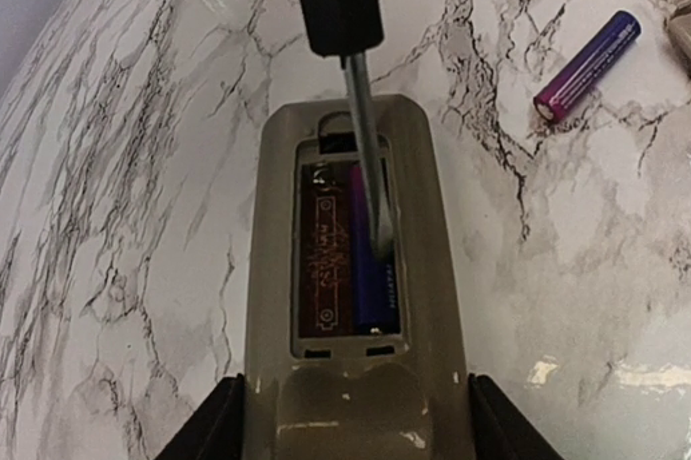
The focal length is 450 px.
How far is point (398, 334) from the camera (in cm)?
8.8
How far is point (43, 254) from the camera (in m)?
0.225
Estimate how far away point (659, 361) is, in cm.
8.0
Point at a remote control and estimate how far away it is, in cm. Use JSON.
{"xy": [353, 396], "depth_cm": 7.9}
